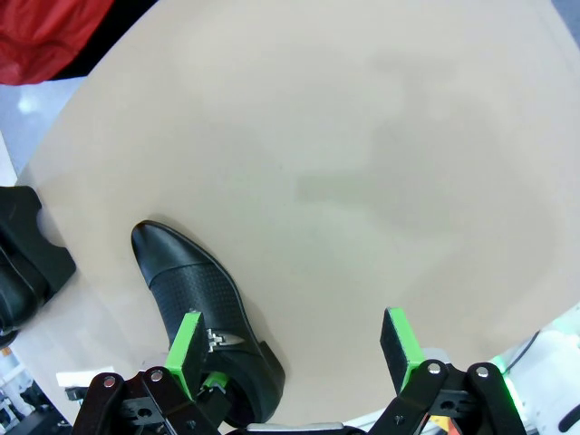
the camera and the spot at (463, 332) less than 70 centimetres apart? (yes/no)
yes

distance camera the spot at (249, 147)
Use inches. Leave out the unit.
13.2

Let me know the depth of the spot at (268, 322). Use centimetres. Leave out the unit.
38.6

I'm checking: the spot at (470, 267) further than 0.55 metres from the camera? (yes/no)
no

